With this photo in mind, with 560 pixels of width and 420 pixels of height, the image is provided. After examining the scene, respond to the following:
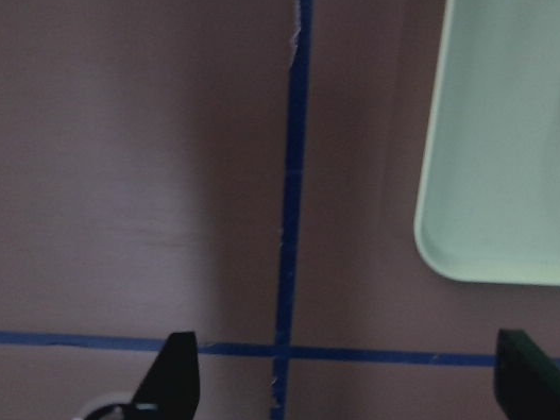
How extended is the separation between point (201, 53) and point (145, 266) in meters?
0.124

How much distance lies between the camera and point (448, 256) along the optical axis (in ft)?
0.932

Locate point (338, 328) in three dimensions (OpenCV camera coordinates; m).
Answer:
(0.037, 0.074, 0.308)

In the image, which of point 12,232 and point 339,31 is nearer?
point 339,31

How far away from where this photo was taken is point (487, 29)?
247 millimetres

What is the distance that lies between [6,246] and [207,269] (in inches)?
4.43

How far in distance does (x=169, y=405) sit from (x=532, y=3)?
246mm

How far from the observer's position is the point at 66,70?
0.254 m

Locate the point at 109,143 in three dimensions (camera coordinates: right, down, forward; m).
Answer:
(-0.089, -0.035, 0.267)

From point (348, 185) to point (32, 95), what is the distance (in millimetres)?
169

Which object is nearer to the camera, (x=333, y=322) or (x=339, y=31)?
(x=339, y=31)

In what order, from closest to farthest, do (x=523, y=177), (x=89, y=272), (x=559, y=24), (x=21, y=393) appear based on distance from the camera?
(x=559, y=24) < (x=523, y=177) < (x=89, y=272) < (x=21, y=393)

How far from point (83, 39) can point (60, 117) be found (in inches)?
1.63

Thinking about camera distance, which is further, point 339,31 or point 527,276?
point 527,276

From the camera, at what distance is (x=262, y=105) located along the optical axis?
26.0 cm

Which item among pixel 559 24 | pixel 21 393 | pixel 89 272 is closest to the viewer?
pixel 559 24

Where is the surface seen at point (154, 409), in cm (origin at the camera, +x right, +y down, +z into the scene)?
(-2.7, 4.4, 10.9)

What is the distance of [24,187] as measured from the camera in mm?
276

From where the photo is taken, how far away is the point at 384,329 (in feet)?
1.011

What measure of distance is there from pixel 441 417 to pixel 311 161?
0.670ft

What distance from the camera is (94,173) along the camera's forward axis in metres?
0.273

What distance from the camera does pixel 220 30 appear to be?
0.812ft

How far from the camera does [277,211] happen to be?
280mm
